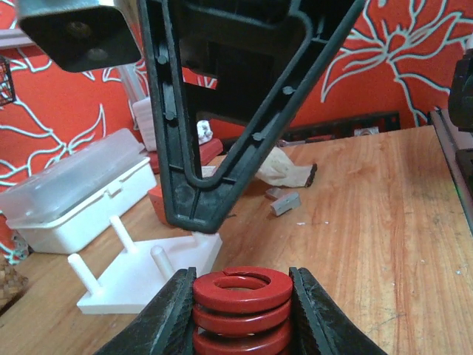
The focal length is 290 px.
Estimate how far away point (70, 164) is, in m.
0.52
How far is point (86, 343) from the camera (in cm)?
31.0
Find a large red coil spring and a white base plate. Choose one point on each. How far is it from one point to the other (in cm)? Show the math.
Large red coil spring: at (237, 321), depth: about 7.2 cm
White base plate: at (131, 280), depth: about 36.1 cm
Difference across the image: about 16.4 cm
Depth difference = 36.1 - 7.2 = 28.9 cm
Straight-line distance = sqrt(difference across the image^2 + depth difference^2) = sqrt(16.4^2 + 28.9^2) = 33.2 cm
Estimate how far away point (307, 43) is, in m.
0.08
